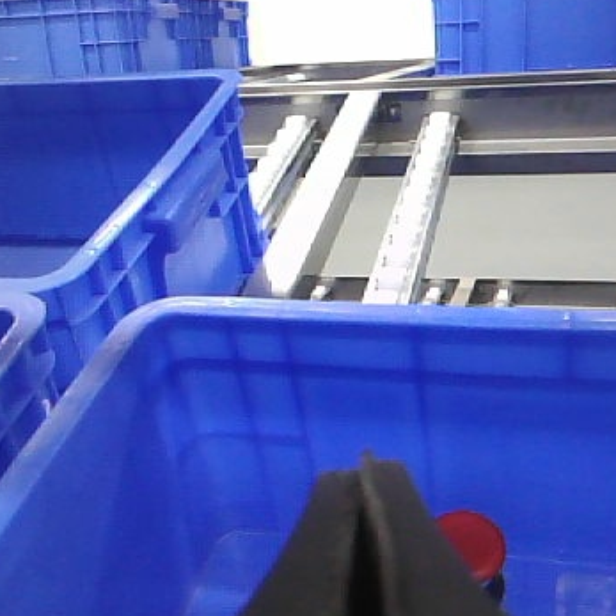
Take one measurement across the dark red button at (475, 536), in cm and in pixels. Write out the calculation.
True size: about 3.2 cm
Edge pixels: (458, 512), (499, 570)
Apparent size = sqrt((499 - 458)^2 + (570 - 512)^2) = 71 px
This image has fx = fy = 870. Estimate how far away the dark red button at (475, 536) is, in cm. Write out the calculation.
Depth = focal length * true size / apparent size = 870 * 3.2 / 71 = 39.2 cm
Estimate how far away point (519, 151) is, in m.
1.039
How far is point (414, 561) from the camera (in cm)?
8.7
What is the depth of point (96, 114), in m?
0.757
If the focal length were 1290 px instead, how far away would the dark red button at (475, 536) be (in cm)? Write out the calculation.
Depth = focal length * true size / apparent size = 1290 * 3.2 / 71 = 58.1 cm
